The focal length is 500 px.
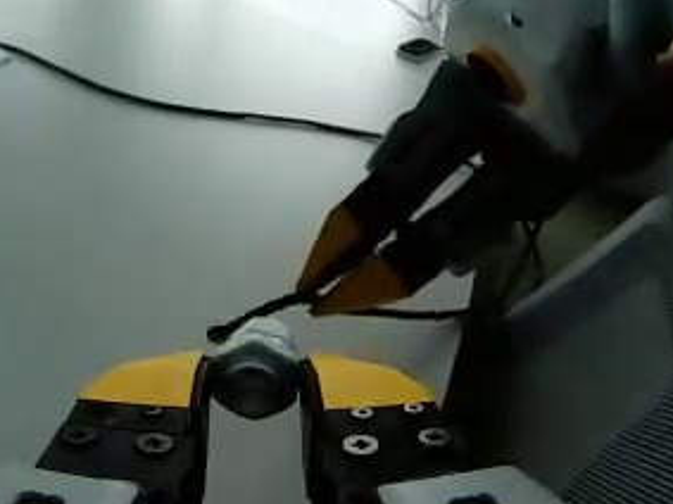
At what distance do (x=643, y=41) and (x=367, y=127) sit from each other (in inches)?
18.74

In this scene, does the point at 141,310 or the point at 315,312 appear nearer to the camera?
the point at 315,312

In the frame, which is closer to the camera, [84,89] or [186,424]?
[186,424]

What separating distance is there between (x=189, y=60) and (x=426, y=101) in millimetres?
479

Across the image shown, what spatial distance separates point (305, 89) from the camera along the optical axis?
62.7 cm

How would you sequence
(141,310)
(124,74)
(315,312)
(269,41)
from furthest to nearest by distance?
1. (269,41)
2. (124,74)
3. (141,310)
4. (315,312)

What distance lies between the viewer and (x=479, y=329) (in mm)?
429

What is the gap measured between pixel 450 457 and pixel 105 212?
35.7 cm

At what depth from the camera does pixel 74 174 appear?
38.5cm

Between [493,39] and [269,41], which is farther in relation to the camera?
[269,41]

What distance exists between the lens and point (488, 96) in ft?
0.69

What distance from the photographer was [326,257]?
0.782 ft

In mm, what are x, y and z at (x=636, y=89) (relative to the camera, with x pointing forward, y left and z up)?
(152, -111, 50)

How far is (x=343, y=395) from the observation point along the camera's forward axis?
0.10 m

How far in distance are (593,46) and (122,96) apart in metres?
0.49

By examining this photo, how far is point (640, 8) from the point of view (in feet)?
0.43

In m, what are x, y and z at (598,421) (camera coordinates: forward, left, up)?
(0.284, -0.171, -0.119)

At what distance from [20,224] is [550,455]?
41.1 cm

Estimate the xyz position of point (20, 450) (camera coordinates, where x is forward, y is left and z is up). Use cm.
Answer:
(21.9, 16.0, -11.9)

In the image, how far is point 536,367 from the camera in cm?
35.7

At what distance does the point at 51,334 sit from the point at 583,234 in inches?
87.25

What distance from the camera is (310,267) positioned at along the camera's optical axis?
0.24 meters

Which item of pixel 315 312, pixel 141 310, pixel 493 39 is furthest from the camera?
pixel 141 310
